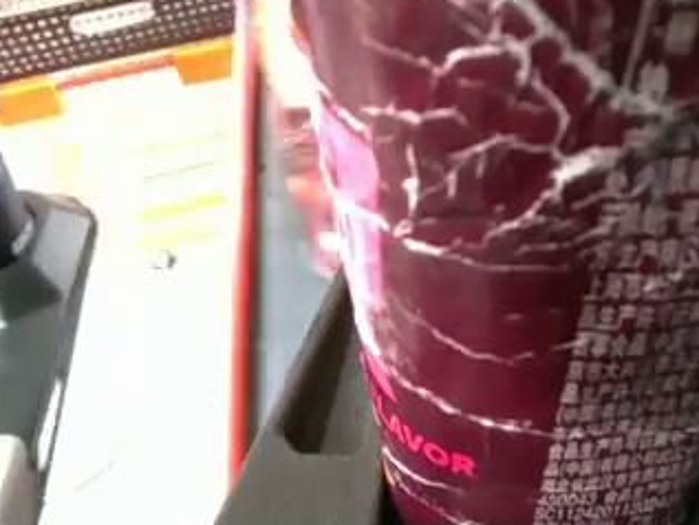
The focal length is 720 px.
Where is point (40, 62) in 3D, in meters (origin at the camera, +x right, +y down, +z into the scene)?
(-0.286, -0.189, 0.727)

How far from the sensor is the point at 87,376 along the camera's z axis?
53.2cm

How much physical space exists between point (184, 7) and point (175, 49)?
4.5 cm

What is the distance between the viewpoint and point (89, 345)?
0.554 meters

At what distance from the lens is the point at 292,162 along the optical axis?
36.7 centimetres

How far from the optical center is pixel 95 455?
1.586 feet

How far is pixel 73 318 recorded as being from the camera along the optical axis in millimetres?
518

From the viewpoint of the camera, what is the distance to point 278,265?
0.325 m

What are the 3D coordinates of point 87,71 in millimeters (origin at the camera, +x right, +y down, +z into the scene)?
(-248, -184, 738)

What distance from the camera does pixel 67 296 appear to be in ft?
1.706

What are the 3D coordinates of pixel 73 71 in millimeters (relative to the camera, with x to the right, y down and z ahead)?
(-259, -183, 736)

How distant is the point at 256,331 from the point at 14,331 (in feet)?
0.849

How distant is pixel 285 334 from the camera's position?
0.978 feet

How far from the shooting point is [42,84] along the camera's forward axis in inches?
29.20
